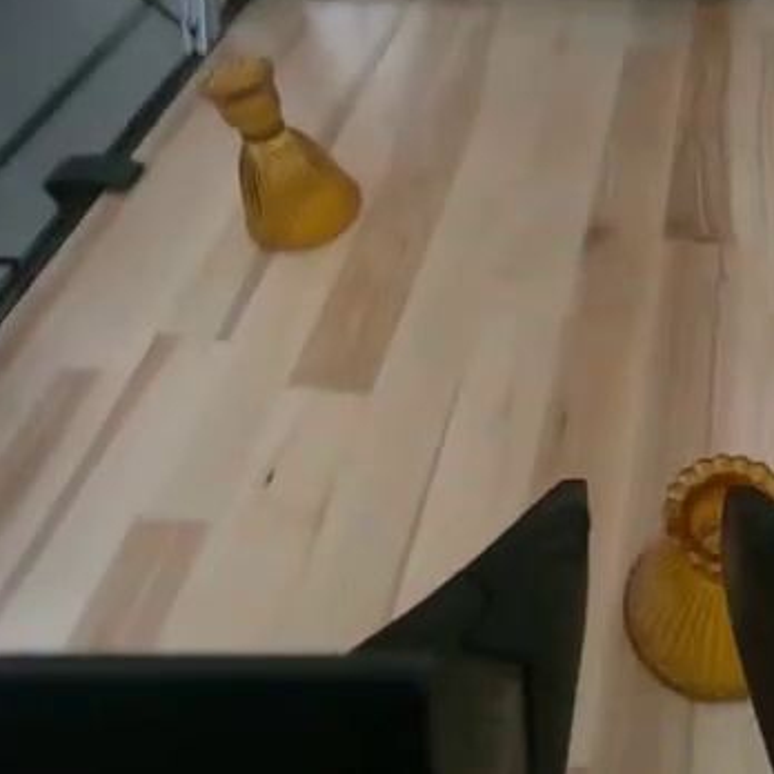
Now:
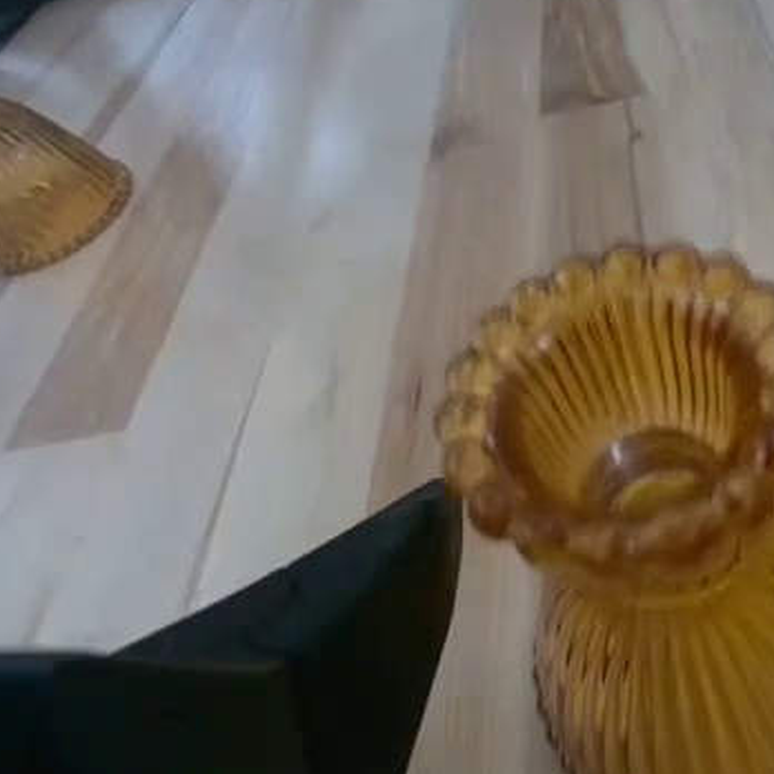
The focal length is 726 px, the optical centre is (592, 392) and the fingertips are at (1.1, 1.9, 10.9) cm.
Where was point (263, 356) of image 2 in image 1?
[464, 365]
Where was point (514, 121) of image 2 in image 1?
[644, 236]
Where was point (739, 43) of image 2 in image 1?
out of view
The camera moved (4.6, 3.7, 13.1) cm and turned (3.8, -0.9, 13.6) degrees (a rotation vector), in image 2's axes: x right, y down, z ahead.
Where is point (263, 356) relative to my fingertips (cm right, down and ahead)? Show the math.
In image 1: (464, 365)
Lens distortion: small
Without the rotation = (464, 365) rotated by (-3.8, 0.9, -13.6) degrees = (478, 442)
Parallax in x = 478 - 263 = 215 px
Pixels from centre = 478 - 592 = -114 px
Depth = (focal length * move right - pixels from centre * move ahead) / parallax = (726 * 4.6 - (-114) * 13.1) / 215 = (3339.6 - (-1493.4)) / 215 = 4833 / 215 = 22.5 cm
Right of the camera = (x - centre x) * depth / focal length = (263 - 592) * 22.5 / 726 = -10.2 cm
Down from the camera = (y - centre y) * depth / focal length = (356 - 392) * 22.5 / 726 = -1.1 cm
From the fingertips = (right, down, depth) - fingertips = (-10.2, -1.1, 22.5) - (1.1, 1.9, 10.9) = (-11.3, -3.0, 11.6) cm
If I closed now, would that point be between the fingertips? no
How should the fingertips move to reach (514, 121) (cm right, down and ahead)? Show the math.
In image 1: (644, 236)
Lens distortion: small
Without the rotation = (644, 236) rotated by (-3.8, 0.9, -13.6) degrees = (623, 276)
Parallax in y = 276 - 121 = 155 px
Pixels from centre = 276 - 392 = -116 px
Depth = (focal length * move down - pixels from centre * move ahead) / parallax = (726 * 3.7 - (-116) * 13.1) / 155 = (2686.2 - (-1519.6)) / 155 = 4205.8 / 155 = 27.1 cm
Right of the camera = (x - centre x) * depth / focal length = (514 - 592) * 27.1 / 726 = -2.9 cm
Down from the camera = (y - centre y) * depth / focal length = (121 - 392) * 27.1 / 726 = -10.1 cm
From the fingertips = (right, down, depth) - fingertips = (-2.9, -10.1, 27.1) - (1.1, 1.9, 10.9) = (-4.0, -12.0, 16.2) cm
If I closed now, would that point be between the fingertips? no
